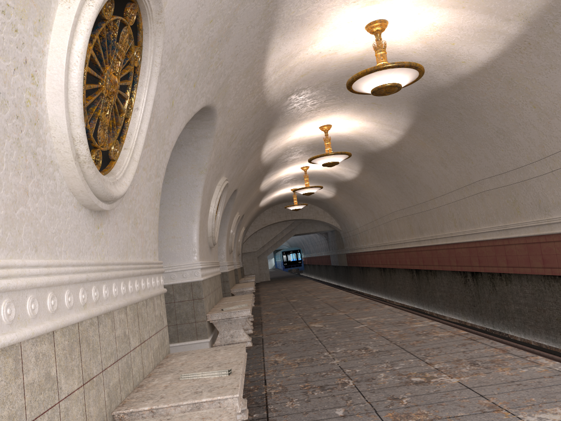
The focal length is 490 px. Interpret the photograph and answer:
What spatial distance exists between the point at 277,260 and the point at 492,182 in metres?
50.7

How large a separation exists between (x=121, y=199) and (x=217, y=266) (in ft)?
22.8

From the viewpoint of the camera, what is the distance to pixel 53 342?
1780 millimetres

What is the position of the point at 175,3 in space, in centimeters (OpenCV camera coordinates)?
(-65, -128, 300)

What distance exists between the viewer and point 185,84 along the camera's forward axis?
393 centimetres

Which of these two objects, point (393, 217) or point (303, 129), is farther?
point (393, 217)

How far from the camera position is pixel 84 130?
6.37 feet

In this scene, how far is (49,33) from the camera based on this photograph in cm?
177

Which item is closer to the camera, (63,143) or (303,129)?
(63,143)

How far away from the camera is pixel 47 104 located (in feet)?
5.98

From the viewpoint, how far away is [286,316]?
949 cm

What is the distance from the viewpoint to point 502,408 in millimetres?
3110

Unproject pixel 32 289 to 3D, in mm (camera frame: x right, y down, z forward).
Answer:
(-849, 269, 1660)

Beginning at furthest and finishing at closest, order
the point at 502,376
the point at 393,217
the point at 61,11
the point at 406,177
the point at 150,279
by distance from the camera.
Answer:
1. the point at 393,217
2. the point at 406,177
3. the point at 502,376
4. the point at 150,279
5. the point at 61,11

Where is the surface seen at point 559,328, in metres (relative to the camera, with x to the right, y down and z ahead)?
(4.70, 1.98, 8.17)

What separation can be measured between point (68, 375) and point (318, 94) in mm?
7495

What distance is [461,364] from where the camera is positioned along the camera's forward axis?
4.31 m

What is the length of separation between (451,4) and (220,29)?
333 centimetres

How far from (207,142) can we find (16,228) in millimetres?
4571

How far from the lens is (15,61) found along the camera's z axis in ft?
5.17

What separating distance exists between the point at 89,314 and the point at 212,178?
5.18 m

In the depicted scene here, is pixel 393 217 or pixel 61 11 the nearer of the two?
pixel 61 11

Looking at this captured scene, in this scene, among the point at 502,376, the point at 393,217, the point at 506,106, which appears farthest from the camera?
the point at 393,217
